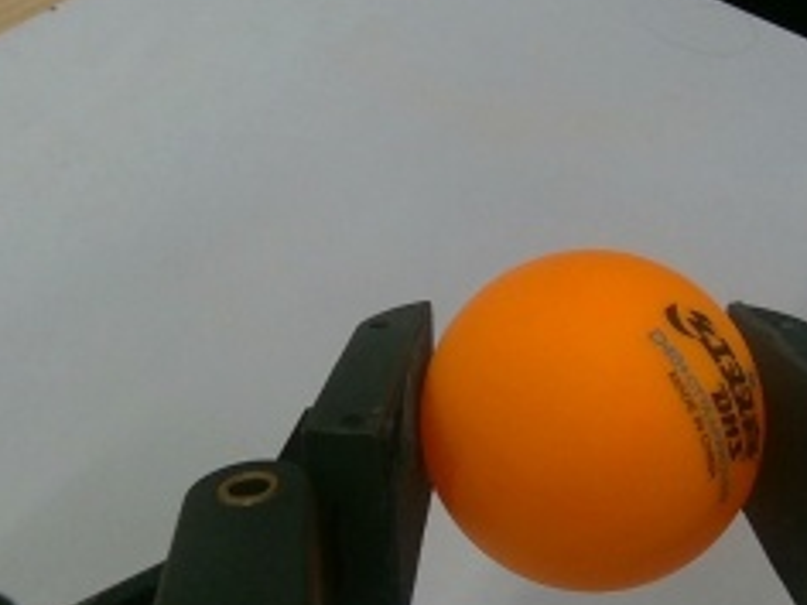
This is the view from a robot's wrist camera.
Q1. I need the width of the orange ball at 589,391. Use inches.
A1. 1.6in

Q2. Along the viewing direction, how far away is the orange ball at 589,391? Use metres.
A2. 0.081m

